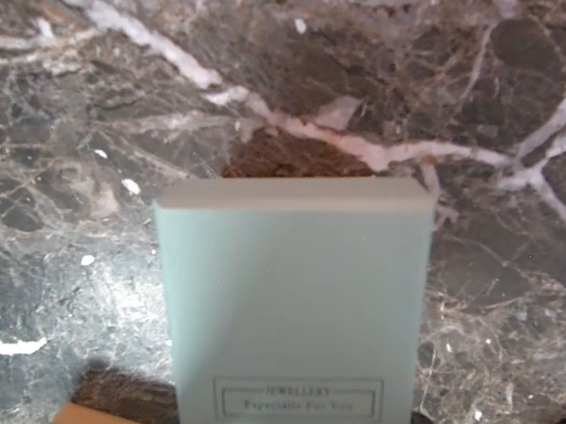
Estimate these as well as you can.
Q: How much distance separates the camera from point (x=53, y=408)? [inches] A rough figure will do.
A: In camera coordinates, point (x=53, y=408) has a depth of 6 inches.
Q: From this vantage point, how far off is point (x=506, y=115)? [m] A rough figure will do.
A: Measured from the camera, point (x=506, y=115) is 0.11 metres away.
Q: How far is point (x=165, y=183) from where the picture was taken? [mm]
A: From the lens, point (x=165, y=183) is about 123 millimetres away.
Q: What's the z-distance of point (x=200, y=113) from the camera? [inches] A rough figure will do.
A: The z-distance from the camera to point (x=200, y=113) is 5 inches.
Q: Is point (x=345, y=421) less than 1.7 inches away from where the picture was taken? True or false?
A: false
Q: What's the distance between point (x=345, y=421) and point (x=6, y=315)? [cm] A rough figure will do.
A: The vector from point (x=345, y=421) to point (x=6, y=315) has a length of 12 centimetres.
